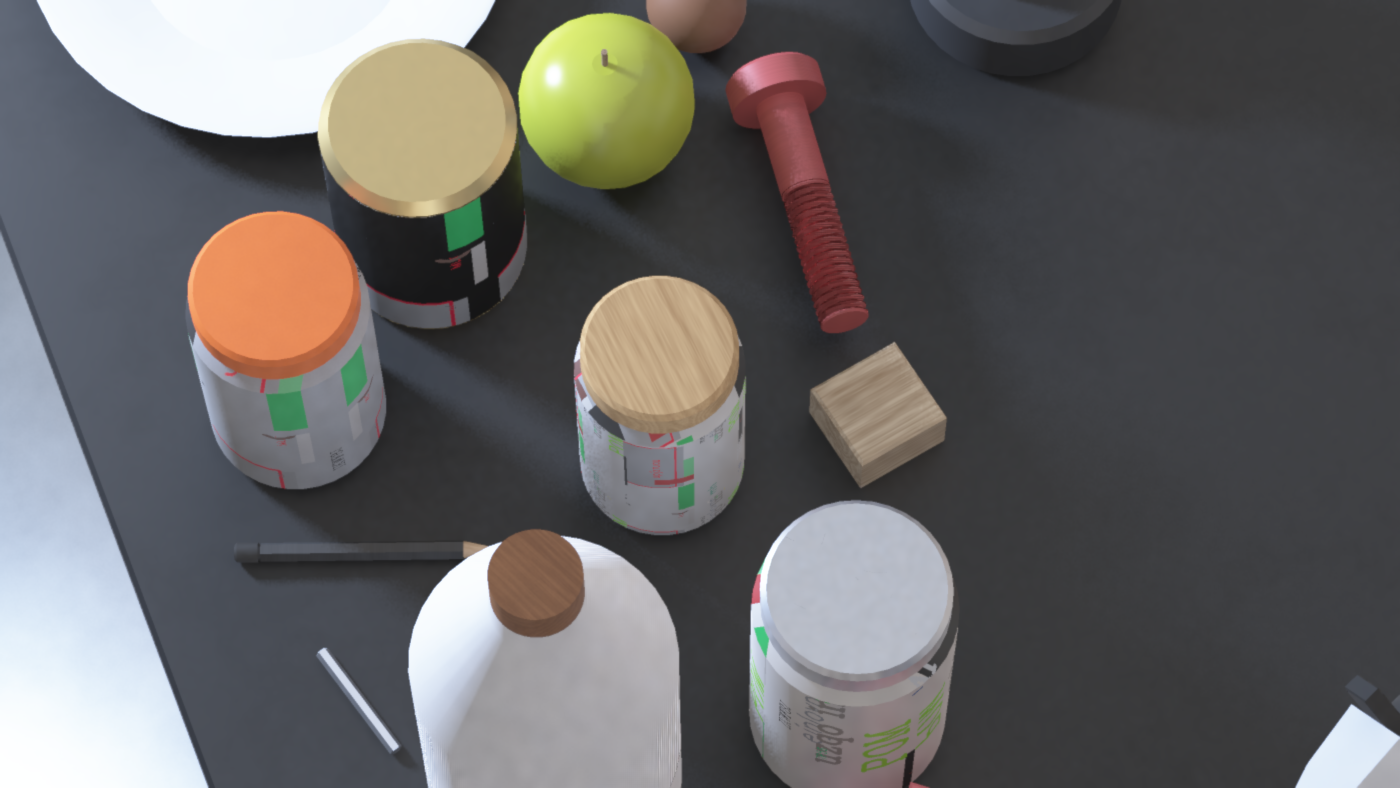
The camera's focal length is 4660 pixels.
Prompt: the jar @ (x=660, y=405) how wide
Measure in centimeters.
Response: 6 cm

Prompt: Give me the range from the camera to the driver bit. Measure in centimeters.
Response: 175 cm

